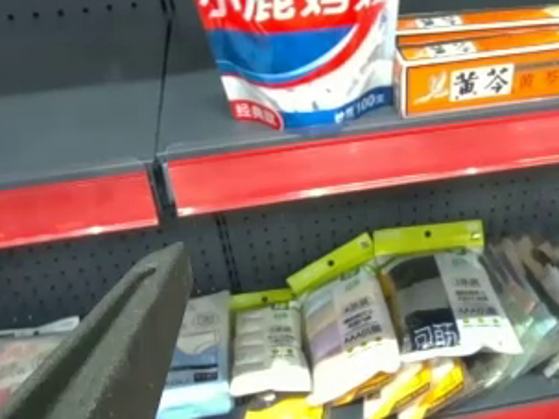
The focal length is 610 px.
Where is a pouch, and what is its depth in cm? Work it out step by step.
Position in the image: (292, 30)
Endpoints: (211, 42), (395, 42)
Span in the image = 395 - 211 = 184 px
Actual span ≈ 12.8 cm
Depth = focal length * actual span / span in the image = 610 * 12.8 / 184 = 42.4 cm
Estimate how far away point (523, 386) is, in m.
0.778
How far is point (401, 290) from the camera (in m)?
0.791
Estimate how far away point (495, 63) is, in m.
0.446
